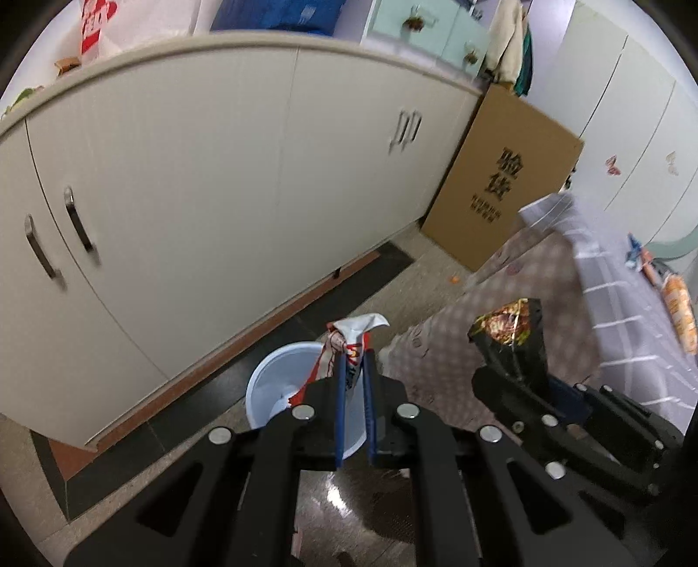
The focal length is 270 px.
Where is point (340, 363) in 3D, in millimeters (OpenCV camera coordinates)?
(-5, 30, 108)

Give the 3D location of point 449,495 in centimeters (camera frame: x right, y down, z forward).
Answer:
(2.2, 4.6, 4.5)

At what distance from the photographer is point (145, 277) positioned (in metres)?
0.35

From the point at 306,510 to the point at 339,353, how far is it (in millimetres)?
676

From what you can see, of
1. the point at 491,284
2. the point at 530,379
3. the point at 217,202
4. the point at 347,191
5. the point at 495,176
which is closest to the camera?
the point at 530,379

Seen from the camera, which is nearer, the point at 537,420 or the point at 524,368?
the point at 537,420

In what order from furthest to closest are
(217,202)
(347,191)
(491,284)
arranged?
(347,191)
(217,202)
(491,284)

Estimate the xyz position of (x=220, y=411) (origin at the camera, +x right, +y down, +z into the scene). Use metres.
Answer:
(-0.363, 0.332, 0.627)

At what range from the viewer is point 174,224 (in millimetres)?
338

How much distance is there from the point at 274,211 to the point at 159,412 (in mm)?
645

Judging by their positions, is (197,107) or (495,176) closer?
(197,107)

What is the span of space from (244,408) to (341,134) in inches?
28.50

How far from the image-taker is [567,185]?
106.0 centimetres

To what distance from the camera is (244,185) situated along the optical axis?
1.317ft

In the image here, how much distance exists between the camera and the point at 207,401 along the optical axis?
0.64 metres

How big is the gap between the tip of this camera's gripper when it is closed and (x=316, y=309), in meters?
0.79

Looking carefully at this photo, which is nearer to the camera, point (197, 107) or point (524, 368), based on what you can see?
point (524, 368)

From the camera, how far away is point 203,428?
1.912 ft

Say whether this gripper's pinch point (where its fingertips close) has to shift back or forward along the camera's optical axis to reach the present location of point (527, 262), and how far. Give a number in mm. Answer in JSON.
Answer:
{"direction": "forward", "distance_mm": 118}

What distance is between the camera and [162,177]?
27.0cm

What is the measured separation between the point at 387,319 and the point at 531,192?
786 millimetres

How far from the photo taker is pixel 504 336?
0.12 m

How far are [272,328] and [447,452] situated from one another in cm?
82.1

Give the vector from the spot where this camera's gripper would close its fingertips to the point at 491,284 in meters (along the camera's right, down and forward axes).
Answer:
(0.170, -0.044, 0.162)

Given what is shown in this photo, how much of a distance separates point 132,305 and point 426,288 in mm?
1010

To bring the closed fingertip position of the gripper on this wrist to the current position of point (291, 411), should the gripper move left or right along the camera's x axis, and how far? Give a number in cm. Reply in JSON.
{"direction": "left", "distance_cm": 1.9}

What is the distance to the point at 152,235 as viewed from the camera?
315 millimetres
